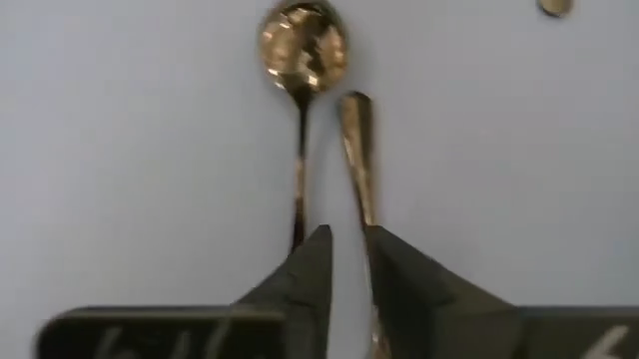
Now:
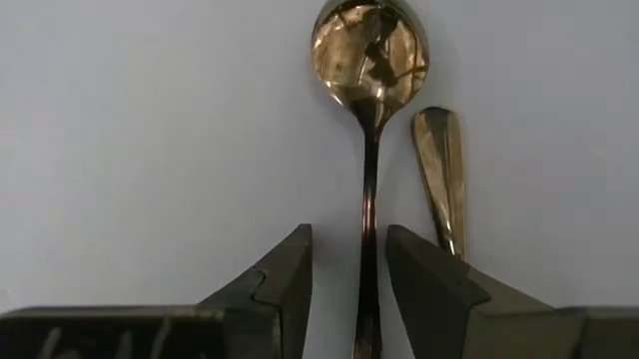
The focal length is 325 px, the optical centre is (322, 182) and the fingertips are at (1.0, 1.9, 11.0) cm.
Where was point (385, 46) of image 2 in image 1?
[318, 44]
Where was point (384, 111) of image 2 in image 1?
[314, 97]
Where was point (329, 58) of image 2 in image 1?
[274, 51]
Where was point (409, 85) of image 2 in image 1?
[336, 74]
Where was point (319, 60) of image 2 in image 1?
[265, 52]
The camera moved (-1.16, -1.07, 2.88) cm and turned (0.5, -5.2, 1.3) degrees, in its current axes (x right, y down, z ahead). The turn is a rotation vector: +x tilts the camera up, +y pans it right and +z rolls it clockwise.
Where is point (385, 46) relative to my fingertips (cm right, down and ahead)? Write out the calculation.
In image 1: (318, 44)
Lens distortion: small
With the camera's turn undone = (318, 44) rotated by (-0.5, 5.2, -1.3) degrees = (344, 47)
Parallax in x = 344 - 385 = -41 px
Pixels from centre = 344 - 322 = 22 px
Depth = (focal length × move right - pixels from centre × move ahead) / parallax = (325 × (-1.16) - 22 × 2.88) / (-41) = (-377 - 63.36) / (-41) = -440.36 / (-41) = 10.7 cm
Right of the camera = (x - centre x) × depth / focal length = (385 - 322) × 10.7 / 325 = 2.1 cm
Down from the camera = (y - centre y) × depth / focal length = (46 - 182) × 10.7 / 325 = -4.5 cm
Offset = (right, down, depth) - fingertips = (2.1, -4.5, 10.7) - (1.0, 1.9, 11.0) = (1.1, -6.4, -0.3) cm
If I closed now, would that point be between the fingertips? no
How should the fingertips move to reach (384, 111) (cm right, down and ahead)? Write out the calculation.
In image 1: (314, 97)
Lens distortion: small
With the camera's turn undone = (314, 97) rotated by (-0.5, 5.2, -1.3) degrees = (342, 100)
Parallax in x = 342 - 384 = -42 px
Pixels from centre = 342 - 322 = 20 px
Depth = (focal length × move right - pixels from centre × move ahead) / parallax = (325 × (-1.16) - 20 × 2.88) / (-42) = (-377 - 57.6) / (-42) = -434.6 / (-42) = 10.3 cm
Right of the camera = (x - centre x) × depth / focal length = (384 - 322) × 10.3 / 325 = 2.0 cm
Down from the camera = (y - centre y) × depth / focal length = (111 - 182) × 10.3 / 325 = -2.3 cm
Offset = (right, down, depth) - fingertips = (2.0, -2.3, 10.3) - (1.0, 1.9, 11.0) = (1.0, -4.2, -0.7) cm
If I closed now, would that point be between the fingertips? no
